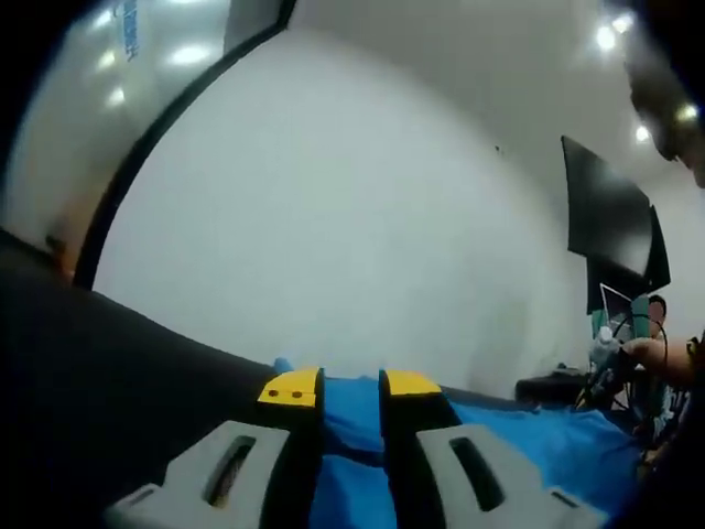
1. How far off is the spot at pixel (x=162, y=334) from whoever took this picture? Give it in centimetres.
36.6 centimetres
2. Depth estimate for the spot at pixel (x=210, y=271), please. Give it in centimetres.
52.1 centimetres
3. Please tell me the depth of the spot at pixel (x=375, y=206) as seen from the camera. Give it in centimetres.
77.1 centimetres
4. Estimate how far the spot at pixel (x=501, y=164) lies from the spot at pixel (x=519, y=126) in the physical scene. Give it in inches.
16.1 inches
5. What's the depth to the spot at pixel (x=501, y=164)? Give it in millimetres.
1324 millimetres
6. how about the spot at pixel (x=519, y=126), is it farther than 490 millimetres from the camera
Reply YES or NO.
YES
